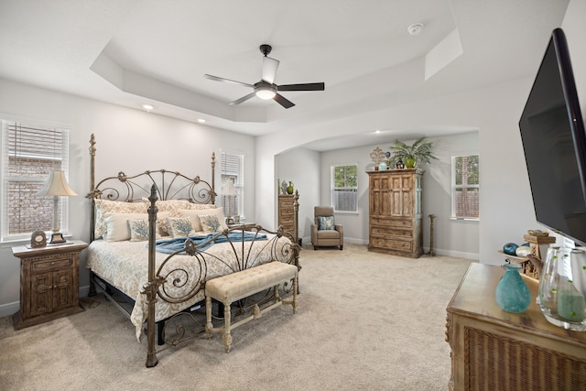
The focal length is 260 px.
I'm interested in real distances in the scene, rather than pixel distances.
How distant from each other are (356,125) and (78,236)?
4.74 m

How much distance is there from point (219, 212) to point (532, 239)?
409cm

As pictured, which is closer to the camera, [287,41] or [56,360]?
[56,360]

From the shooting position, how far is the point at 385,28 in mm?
2771

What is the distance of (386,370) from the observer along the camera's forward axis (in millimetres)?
2096

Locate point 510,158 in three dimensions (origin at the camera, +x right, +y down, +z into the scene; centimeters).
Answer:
(279, -47, 339)

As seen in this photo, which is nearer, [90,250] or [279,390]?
[279,390]

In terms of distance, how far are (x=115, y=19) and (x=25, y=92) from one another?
2.28m

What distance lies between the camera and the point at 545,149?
4.48 ft

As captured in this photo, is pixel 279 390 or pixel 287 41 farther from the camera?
pixel 287 41

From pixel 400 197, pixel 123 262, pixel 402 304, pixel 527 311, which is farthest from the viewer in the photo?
pixel 400 197

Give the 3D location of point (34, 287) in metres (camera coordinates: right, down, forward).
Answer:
(-2.81, 0.99, 2.87)

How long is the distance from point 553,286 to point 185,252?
8.72 ft

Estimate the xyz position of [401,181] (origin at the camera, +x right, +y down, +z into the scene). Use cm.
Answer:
(242, -31, 590)

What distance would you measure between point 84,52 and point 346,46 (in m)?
2.79

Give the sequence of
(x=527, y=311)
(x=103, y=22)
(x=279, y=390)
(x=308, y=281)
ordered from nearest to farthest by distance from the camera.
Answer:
1. (x=527, y=311)
2. (x=279, y=390)
3. (x=103, y=22)
4. (x=308, y=281)

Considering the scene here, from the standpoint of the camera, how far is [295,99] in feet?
15.4

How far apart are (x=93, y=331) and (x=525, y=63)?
5423 mm

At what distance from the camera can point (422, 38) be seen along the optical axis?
9.72ft

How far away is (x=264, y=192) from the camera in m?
6.24

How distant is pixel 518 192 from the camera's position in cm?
333

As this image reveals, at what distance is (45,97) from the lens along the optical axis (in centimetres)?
351

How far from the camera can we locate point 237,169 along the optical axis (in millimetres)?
6047
